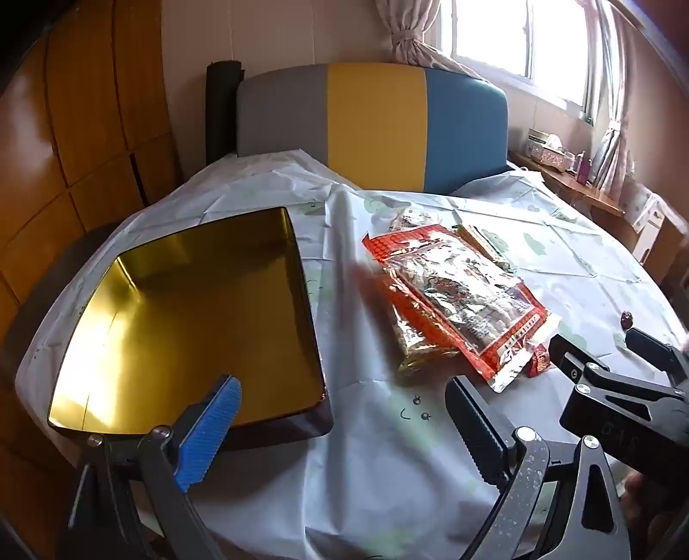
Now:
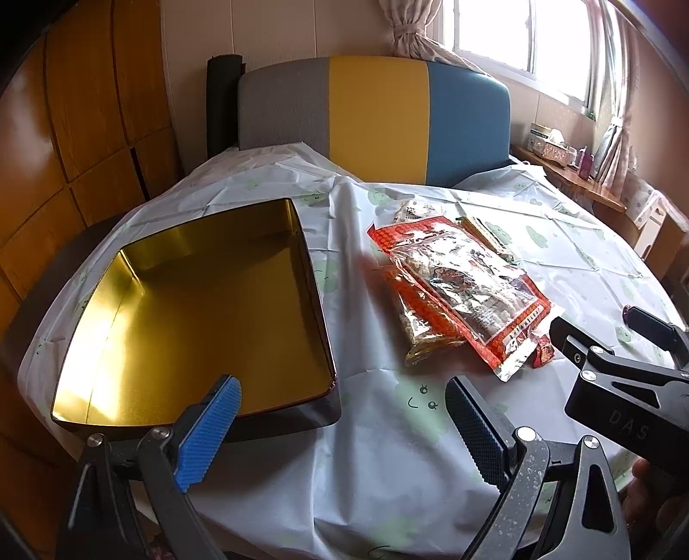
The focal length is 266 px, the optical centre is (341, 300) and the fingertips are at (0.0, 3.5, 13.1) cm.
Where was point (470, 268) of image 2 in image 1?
[465, 277]
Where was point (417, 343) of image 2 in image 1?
[410, 354]
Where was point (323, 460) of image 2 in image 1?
[315, 471]
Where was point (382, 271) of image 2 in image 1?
[376, 281]
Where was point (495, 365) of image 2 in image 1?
[489, 376]
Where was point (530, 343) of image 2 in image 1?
[525, 352]
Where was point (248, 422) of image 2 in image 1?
[241, 432]
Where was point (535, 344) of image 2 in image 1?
[531, 354]
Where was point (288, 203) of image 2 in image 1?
[283, 211]
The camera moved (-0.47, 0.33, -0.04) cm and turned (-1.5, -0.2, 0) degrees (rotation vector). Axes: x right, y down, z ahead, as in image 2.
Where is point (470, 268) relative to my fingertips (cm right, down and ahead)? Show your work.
In image 1: (465, 277)
Lens distortion: small
Corrected for the turn = (465, 277) rotated by (1.5, 0.2, 0) degrees = (466, 270)
Shift in x = 466 - 470 = -4 px, too small to triangulate
Depth by eye: about 24.1 cm
Right of the camera: about 12.8 cm
Down from the camera: about -3.2 cm
Offset = (right, down, depth) - fingertips = (12.8, -3.2, 24.1) - (0.0, 3.5, 13.1) = (12.8, -6.7, 11.0) cm
Between the fingers? no
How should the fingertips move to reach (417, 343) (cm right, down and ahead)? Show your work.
In image 1: (410, 354)
Lens distortion: small
Corrected for the turn = (410, 354) rotated by (1.5, 0.2, 0) degrees = (411, 347)
Shift in x = 411 - 417 = -6 px, too small to triangulate
Depth by eye: about 20.2 cm
Right of the camera: about 6.0 cm
Down from the camera: about 3.4 cm
Offset = (right, down, depth) - fingertips = (6.0, 3.4, 20.2) - (0.0, 3.5, 13.1) = (6.0, -0.1, 7.1) cm
Between the fingers? no
